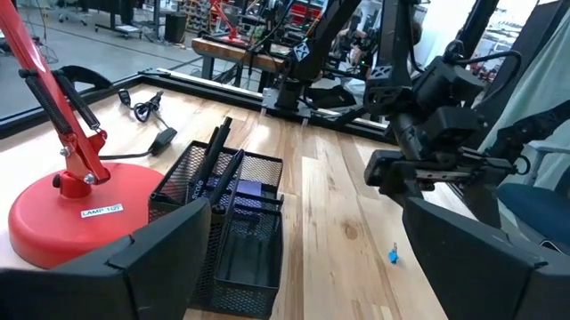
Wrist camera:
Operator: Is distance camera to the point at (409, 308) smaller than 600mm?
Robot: Yep.
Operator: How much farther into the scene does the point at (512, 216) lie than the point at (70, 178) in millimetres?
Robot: 1201
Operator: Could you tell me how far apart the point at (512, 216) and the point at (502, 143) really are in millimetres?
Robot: 978
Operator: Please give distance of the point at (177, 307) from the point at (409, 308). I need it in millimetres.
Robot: 281
